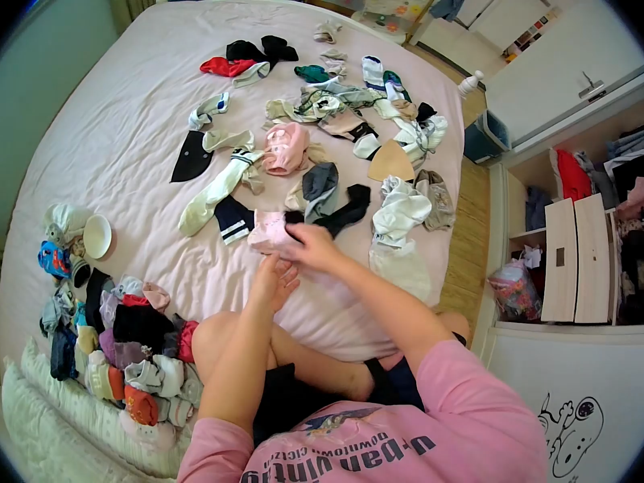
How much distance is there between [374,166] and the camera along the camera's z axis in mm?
609

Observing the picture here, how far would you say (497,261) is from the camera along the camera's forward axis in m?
1.043

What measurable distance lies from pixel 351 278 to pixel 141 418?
19.22 inches

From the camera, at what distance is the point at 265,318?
379mm

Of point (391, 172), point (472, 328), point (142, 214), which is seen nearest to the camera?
point (142, 214)

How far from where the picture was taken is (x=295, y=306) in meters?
0.528

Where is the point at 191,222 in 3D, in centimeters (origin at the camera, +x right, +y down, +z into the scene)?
(-28.4, -4.4, 48.3)

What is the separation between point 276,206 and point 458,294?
2.953ft

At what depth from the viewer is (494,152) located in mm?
1077

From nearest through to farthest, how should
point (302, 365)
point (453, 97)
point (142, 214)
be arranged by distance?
point (302, 365)
point (142, 214)
point (453, 97)

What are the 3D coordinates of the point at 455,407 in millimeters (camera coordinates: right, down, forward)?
(142, 174, 189)

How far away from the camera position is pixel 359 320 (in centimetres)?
55.2

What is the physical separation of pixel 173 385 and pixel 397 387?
0.476 m

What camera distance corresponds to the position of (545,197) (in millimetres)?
1097

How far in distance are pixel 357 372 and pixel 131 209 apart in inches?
26.21

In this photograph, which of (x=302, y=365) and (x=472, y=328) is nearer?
(x=302, y=365)

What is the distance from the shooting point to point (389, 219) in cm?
56.6

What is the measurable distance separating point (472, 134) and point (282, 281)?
1.305 meters

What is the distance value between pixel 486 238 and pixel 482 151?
0.487 metres

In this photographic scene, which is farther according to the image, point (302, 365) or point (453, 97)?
point (453, 97)

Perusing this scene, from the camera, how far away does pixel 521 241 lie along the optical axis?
106.1cm

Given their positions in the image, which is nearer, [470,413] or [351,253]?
[470,413]

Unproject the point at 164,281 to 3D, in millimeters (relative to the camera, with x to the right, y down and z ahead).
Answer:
(-359, 90, 477)
